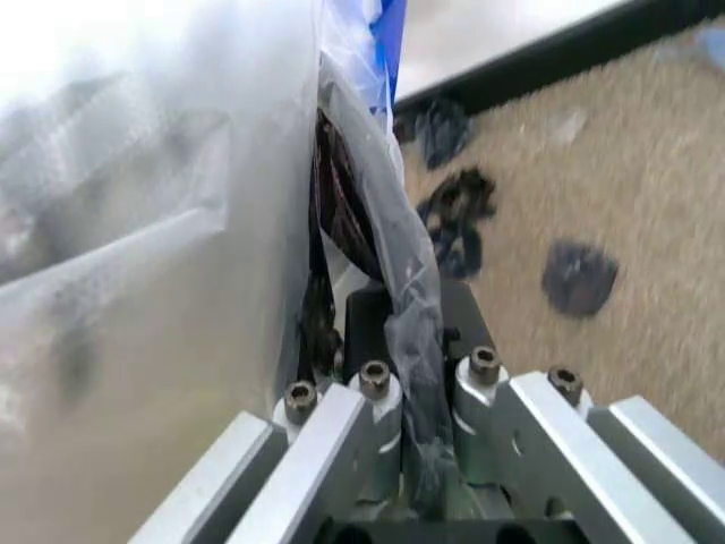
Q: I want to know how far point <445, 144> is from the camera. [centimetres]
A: Approx. 45.9 cm.
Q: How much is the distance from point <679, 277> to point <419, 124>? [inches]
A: Approx. 11.4 in.
